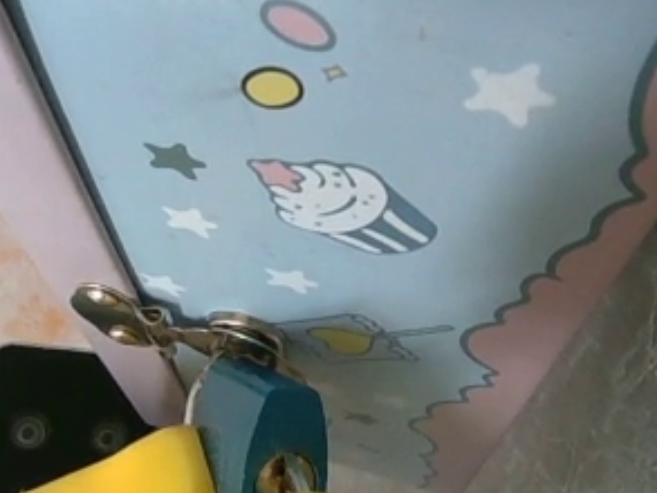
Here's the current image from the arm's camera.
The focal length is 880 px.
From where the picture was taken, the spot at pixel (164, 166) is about 0.09 m away.
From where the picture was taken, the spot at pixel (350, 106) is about 0.08 m away.
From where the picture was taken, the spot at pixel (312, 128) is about 0.08 m away.
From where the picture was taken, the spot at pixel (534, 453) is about 0.29 m away.
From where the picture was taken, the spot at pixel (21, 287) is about 0.82 m away.
